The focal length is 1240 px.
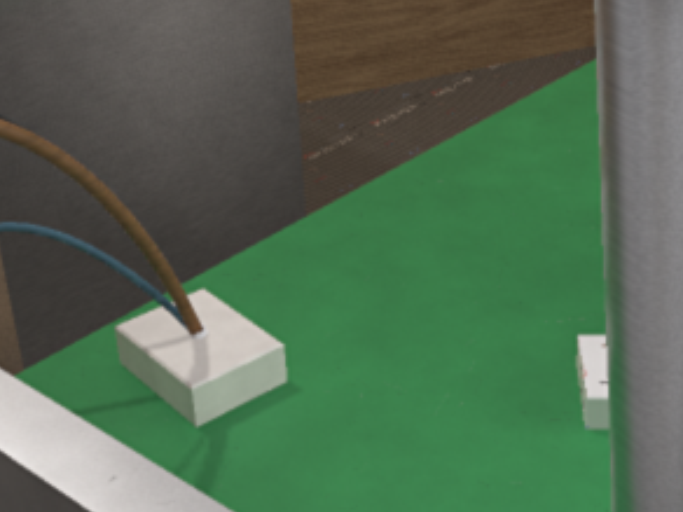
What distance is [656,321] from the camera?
0.408 meters

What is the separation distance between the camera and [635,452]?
1.471 ft

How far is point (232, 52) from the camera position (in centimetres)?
199.5

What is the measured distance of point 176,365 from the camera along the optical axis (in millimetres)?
945

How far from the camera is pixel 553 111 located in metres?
1.408

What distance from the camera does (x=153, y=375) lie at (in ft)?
3.181
